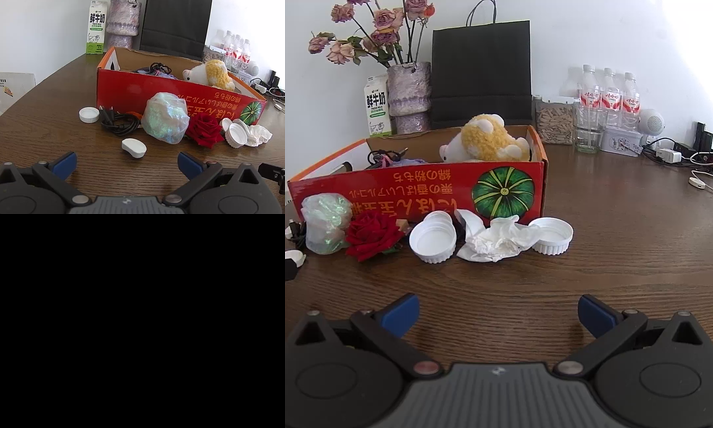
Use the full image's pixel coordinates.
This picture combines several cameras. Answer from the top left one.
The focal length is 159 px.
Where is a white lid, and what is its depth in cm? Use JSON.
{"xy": [89, 114], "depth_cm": 22.6}
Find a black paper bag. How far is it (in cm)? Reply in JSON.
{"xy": [176, 22], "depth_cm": 52.1}
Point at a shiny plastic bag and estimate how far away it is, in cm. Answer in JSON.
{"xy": [166, 120], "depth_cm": 18.2}
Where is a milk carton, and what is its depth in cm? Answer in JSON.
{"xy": [96, 28], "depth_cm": 56.6}
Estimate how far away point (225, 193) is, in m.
0.06
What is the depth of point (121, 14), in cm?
51.0
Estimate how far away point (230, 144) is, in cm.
21.0
